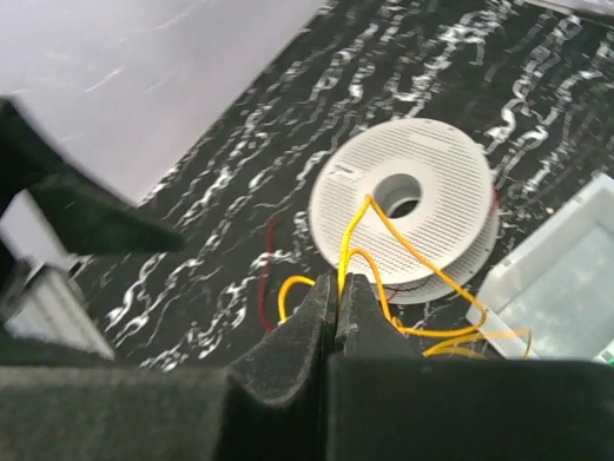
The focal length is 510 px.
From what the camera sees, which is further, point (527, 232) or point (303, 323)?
point (527, 232)

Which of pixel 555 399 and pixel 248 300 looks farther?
pixel 248 300

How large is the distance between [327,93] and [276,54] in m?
0.14

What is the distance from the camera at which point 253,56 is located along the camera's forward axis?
32.55 inches

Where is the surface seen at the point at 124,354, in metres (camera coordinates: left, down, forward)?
(0.232, 0.159, 0.689)

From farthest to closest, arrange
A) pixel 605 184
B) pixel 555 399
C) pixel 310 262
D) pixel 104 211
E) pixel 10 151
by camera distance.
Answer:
pixel 310 262
pixel 605 184
pixel 104 211
pixel 10 151
pixel 555 399

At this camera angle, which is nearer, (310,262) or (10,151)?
(10,151)

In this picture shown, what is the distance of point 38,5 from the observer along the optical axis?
0.63 meters

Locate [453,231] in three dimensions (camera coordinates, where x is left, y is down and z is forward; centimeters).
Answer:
(-14.4, 0.1, 49.0)

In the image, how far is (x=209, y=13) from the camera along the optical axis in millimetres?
760

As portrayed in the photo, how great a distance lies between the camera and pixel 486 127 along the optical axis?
60.1 cm

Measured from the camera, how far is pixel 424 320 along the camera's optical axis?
533mm

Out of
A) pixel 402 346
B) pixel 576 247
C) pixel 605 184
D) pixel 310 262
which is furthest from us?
pixel 310 262

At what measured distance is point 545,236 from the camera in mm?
438

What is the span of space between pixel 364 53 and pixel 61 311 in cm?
57.3

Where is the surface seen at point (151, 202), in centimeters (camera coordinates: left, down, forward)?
(22.8, -4.3, 79.3)

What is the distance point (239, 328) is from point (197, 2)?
460 millimetres

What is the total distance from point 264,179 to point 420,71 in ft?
0.86

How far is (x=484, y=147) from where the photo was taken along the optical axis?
59.0cm

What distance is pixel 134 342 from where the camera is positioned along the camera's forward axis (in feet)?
2.26

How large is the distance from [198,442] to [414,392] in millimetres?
14

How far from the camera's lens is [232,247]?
68.8 cm

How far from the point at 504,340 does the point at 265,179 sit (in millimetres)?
394
